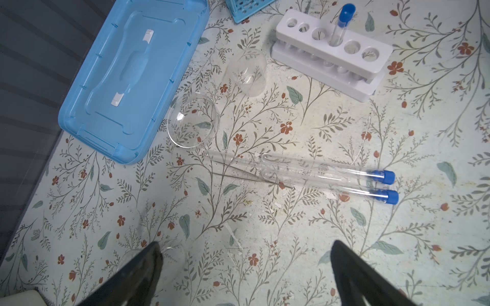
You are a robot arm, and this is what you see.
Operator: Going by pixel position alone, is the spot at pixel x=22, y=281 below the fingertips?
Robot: Yes.
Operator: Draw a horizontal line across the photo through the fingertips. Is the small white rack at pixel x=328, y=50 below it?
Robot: No.
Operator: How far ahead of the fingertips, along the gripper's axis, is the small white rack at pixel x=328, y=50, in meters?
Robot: 0.179 meters.
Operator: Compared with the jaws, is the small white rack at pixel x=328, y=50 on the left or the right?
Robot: Hmm, right.
